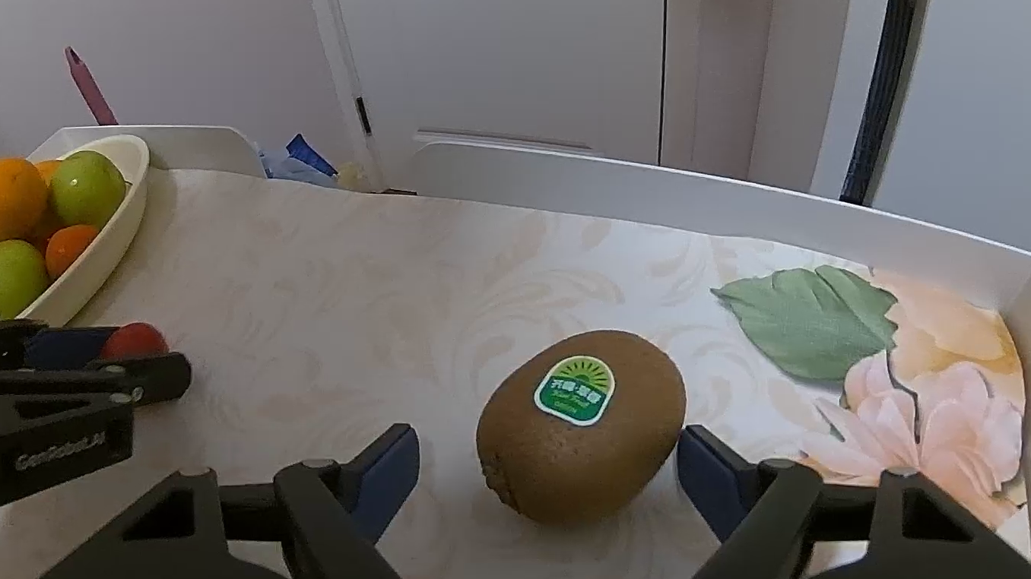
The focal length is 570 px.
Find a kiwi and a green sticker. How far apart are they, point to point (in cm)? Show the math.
Kiwi: pixel (576, 466), depth ≈ 13.4 cm
Green sticker: pixel (576, 390), depth ≈ 14.2 cm
Offset in the image plane ≈ 1.8 cm
Depth offset = 14.2 - 13.4 = 0.8 cm
Straight-line distance = √(offset in the image plane² + depth offset²) = √(1.8² + 0.8²) = 2.0 cm
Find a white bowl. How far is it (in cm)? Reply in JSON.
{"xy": [57, 305], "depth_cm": 20.3}
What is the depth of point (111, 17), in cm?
67.2
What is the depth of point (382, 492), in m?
0.108
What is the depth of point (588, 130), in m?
1.216
